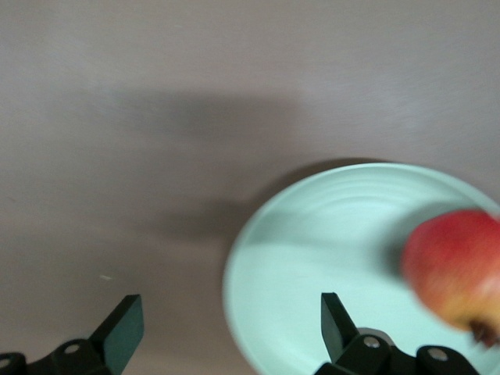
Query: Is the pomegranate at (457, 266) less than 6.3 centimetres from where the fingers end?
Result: No
